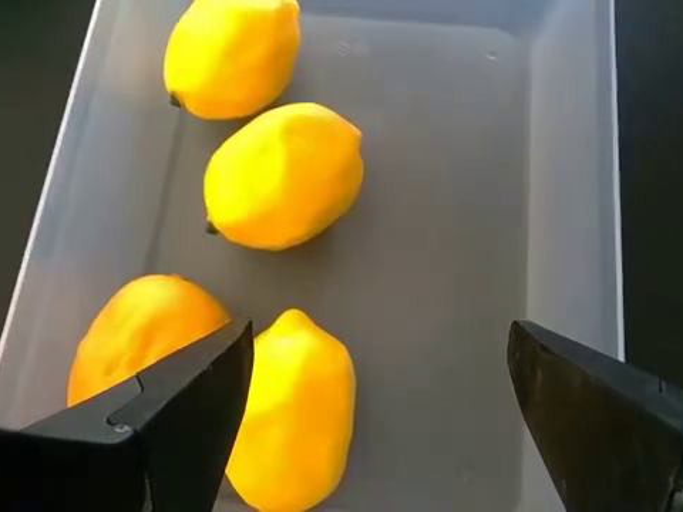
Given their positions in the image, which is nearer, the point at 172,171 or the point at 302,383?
the point at 302,383

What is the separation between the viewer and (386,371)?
0.192 meters

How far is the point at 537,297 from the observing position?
19.5cm

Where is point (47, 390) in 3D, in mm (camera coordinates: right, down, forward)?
(-98, 45, 152)

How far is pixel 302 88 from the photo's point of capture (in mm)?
228

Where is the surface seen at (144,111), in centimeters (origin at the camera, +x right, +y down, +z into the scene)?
(-8.4, -6.2, 19.7)

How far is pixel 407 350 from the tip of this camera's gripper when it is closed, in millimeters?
89

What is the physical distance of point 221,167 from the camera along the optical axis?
172 mm

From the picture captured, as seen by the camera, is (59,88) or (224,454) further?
(59,88)

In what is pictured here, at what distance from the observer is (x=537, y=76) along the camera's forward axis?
22.0 centimetres

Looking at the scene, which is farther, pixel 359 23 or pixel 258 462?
pixel 359 23

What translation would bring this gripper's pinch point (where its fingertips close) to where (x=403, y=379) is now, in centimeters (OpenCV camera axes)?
(1.5, 3.1, 8.2)

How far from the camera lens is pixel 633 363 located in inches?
7.43

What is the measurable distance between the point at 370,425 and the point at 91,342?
0.109 meters

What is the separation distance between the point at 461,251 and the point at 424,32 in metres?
0.115

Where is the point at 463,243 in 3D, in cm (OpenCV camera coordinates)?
(5.4, -0.5, 20.5)

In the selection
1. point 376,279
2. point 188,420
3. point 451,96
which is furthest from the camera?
point 451,96

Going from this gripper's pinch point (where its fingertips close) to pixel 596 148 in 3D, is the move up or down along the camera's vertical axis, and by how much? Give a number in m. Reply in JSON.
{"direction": "up", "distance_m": 0.057}

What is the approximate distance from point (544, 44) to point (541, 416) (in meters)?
0.191

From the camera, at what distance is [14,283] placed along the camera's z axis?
0.691 ft

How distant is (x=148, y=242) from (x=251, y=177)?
73 millimetres

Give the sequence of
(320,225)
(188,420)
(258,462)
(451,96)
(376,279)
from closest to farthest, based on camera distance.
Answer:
(188,420) → (258,462) → (320,225) → (376,279) → (451,96)

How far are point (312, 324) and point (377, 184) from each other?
8.1 cm

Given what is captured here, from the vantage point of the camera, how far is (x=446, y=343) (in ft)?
0.637

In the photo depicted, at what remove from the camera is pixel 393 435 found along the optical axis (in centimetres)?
18.6

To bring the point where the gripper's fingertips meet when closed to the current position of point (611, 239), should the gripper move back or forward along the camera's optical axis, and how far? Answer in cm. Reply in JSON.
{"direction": "forward", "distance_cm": 3.2}

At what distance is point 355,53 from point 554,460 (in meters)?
0.204
